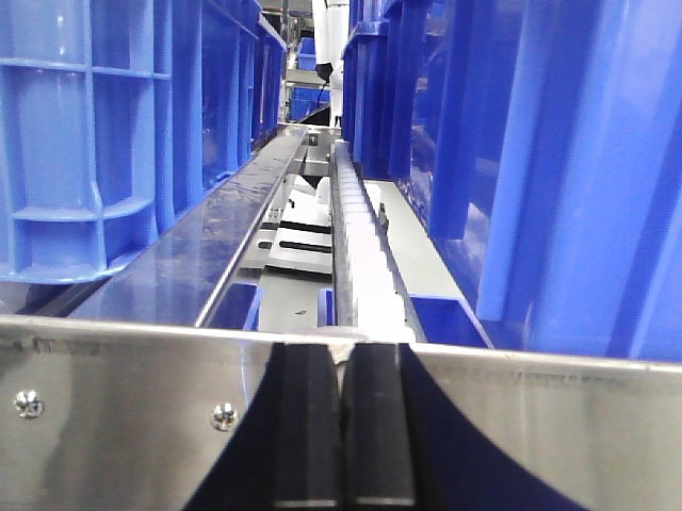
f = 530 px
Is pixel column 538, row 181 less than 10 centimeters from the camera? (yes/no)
No
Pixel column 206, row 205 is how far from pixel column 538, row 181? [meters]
Approximately 0.156 meters
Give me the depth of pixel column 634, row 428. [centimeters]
Approximately 17.4 centimeters
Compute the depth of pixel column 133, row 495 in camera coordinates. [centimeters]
Approximately 16.1 centimeters
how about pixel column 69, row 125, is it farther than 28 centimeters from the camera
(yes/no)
No
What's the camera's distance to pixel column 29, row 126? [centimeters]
Approximately 20.3 centimeters
